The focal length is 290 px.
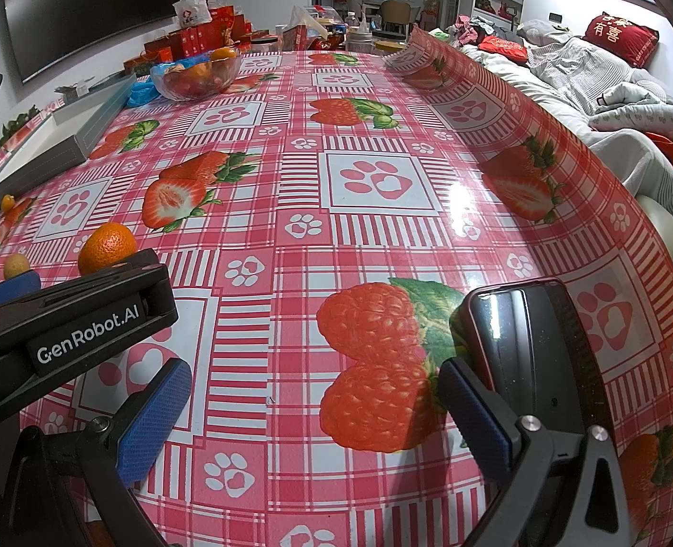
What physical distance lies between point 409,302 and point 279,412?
7.2 cm

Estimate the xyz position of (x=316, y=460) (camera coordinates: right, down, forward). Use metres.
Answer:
(-0.006, 0.065, 0.088)

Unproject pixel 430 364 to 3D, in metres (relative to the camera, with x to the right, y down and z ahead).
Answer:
(0.039, 0.037, 0.112)

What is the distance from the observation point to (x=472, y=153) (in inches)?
8.49

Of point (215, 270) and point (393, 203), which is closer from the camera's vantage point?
point (215, 270)

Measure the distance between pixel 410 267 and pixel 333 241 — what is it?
4.0 centimetres

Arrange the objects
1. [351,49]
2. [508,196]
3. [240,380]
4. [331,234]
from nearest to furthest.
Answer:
[240,380]
[331,234]
[508,196]
[351,49]

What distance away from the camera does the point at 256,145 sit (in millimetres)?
202

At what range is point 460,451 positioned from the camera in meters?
0.090

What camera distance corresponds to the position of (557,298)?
0.121 m

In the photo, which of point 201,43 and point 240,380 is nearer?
point 240,380

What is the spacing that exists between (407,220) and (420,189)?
0.109 feet

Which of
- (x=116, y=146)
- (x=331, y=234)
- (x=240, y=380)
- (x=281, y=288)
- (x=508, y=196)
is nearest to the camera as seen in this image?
(x=240, y=380)

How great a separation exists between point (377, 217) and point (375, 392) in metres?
0.095

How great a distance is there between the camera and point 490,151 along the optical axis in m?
0.212

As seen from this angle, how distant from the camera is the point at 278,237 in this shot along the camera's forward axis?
0.482 feet

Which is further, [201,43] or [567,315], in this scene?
[201,43]

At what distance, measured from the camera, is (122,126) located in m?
0.250

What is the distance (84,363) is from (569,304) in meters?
0.202

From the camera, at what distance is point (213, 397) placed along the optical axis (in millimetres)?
98

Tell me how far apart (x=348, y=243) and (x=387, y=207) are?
38 millimetres

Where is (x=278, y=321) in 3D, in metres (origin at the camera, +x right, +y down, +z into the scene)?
(-0.024, 0.020, 0.119)

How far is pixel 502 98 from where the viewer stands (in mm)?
213
